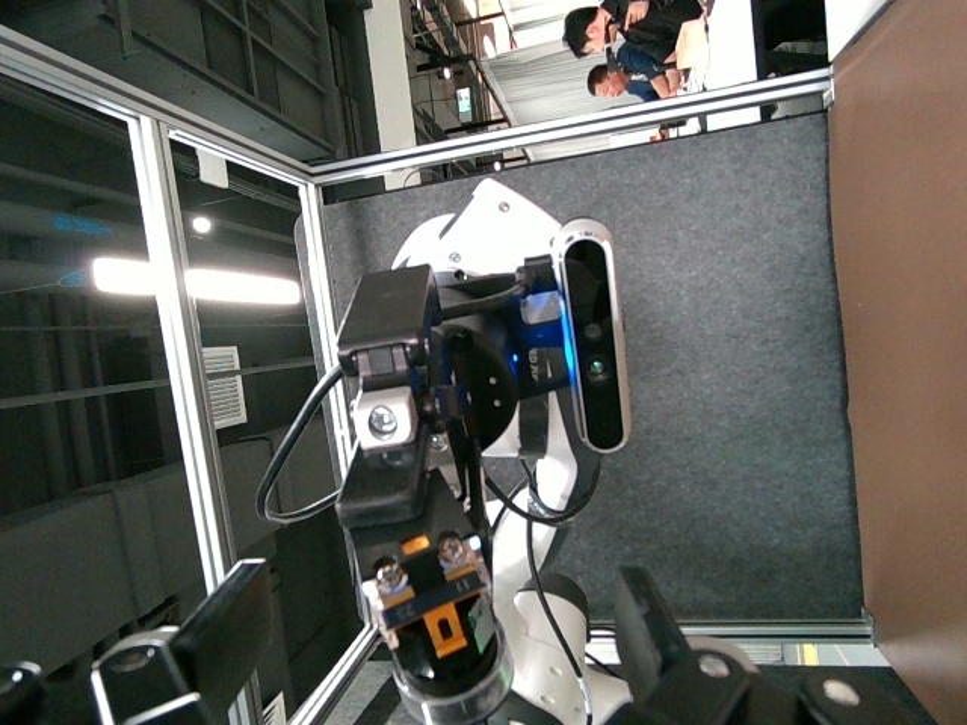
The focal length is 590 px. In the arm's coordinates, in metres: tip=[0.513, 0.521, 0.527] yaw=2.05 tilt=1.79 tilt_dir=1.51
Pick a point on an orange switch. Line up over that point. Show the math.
Orange switch: pixel (434, 600)
Spot straight below the gripper: right of the picture
Gap right in the picture ≈ -0.015 m
Gap up in the picture ≈ 0.006 m
Picture right, in the arm's axes = (cos(yaw), sin(yaw)) = (cos(2.05), sin(2.05)) = (-0.461, 0.887)
Picture up, in the arm's axes = (-sin(yaw), cos(yaw)) = (-0.887, -0.461)
Move = gap right * picture right + gap up * picture up = -0.015 * (-0.461, 0.887) + 0.006 * (-0.887, -0.461) = (0.002, -0.016) m
Goal = tip + move = (0.513, 0.521) + (0.002, -0.016) = (0.515, 0.505) m
Length of the move = sqrt(0.002^2 + (-0.016)^2) = 0.016 m
Lined up before the move (within 0.02 m)? 0.016 < 0.02, so yes
